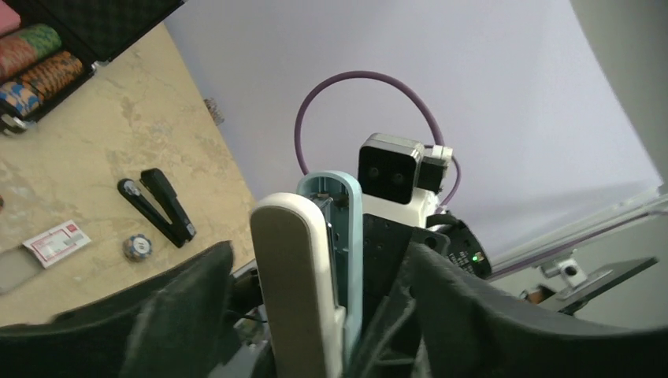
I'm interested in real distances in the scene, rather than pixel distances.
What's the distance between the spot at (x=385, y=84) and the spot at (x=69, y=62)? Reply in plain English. Straight-line distance, the spot at (x=385, y=84) to the spot at (x=69, y=62): 63.2 cm.
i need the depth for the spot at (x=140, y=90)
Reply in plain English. The camera depth at the spot at (x=140, y=90) is 71.7 cm.
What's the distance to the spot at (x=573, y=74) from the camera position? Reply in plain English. Along the camera's viewing axis, the spot at (x=573, y=74) is 77.3 cm out.
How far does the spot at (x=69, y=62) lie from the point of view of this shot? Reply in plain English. Looking through the camera, the spot at (x=69, y=62) is about 52.8 cm away.
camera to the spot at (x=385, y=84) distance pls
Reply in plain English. From where the picture was taken, the spot at (x=385, y=84) is about 84.7 cm away.
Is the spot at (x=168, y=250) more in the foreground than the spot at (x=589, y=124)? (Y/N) Y.
